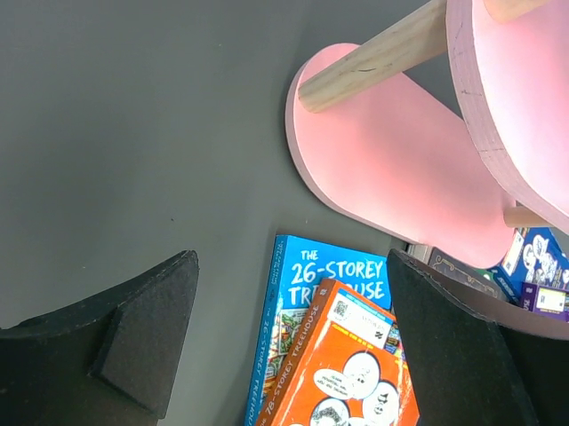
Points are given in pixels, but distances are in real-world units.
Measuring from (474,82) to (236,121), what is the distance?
0.642 feet

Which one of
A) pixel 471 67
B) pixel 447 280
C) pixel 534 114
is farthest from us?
pixel 534 114

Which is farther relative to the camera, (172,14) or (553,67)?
(172,14)

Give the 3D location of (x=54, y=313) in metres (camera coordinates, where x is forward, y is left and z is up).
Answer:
(0.083, 0.056, -0.024)

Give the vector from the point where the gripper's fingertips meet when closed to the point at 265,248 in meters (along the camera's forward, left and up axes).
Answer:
(0.167, 0.022, -0.013)

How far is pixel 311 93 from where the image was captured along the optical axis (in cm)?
30.0

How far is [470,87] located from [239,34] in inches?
8.73

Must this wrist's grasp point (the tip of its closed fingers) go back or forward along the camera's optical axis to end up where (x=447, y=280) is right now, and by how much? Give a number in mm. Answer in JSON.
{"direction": "back", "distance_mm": 44}

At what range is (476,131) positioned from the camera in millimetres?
183

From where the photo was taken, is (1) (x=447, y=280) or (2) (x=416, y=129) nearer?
(1) (x=447, y=280)

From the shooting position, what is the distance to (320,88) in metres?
0.289

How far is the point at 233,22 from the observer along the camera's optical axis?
31.4cm

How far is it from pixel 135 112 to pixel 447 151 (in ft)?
1.156

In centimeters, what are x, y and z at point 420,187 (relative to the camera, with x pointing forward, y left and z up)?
(39.6, -15.1, 3.0)

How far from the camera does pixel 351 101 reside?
0.347 metres

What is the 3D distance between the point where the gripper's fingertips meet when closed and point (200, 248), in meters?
0.156

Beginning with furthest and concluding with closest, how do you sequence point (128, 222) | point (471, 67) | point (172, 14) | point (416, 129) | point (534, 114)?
1. point (416, 129)
2. point (172, 14)
3. point (128, 222)
4. point (534, 114)
5. point (471, 67)

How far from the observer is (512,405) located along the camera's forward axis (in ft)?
0.216

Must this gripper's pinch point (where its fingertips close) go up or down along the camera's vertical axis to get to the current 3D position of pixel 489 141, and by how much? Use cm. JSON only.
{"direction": "up", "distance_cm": 5.7}

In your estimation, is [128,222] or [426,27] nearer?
[426,27]

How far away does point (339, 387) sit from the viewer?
0.951ft

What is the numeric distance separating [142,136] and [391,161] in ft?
0.811

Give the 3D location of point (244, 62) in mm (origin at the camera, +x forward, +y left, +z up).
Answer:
(316, 41, 138)

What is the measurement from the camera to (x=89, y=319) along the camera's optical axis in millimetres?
76

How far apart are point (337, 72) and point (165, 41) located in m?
0.142

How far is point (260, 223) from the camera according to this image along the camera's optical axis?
31.5 centimetres

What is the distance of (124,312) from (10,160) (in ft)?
0.679
